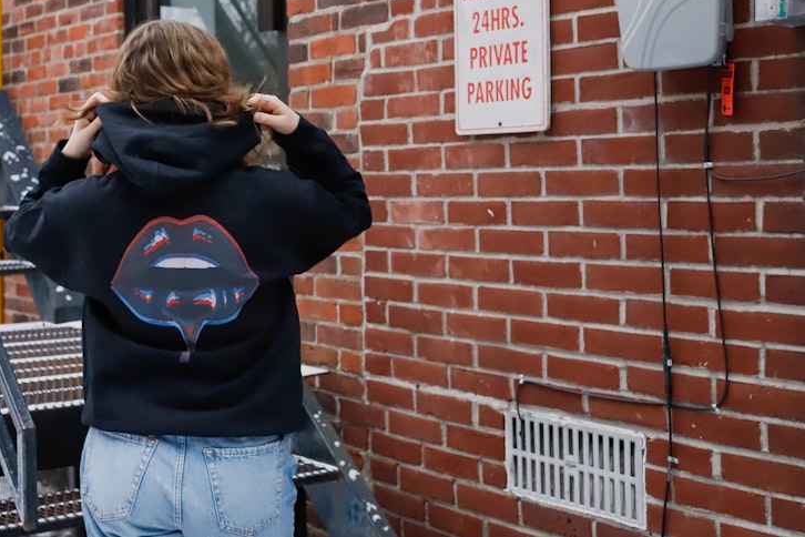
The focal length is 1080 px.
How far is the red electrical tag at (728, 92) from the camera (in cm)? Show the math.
Edge pixels: (728, 62), (726, 116)
Real span ≈ 12.6 cm
Span in the image = √((728 - 726)² + (116 - 62)²) = 54 px
Depth = focal length · real span / span in the image = 1080 · 12.6 / 54 = 252.0 cm
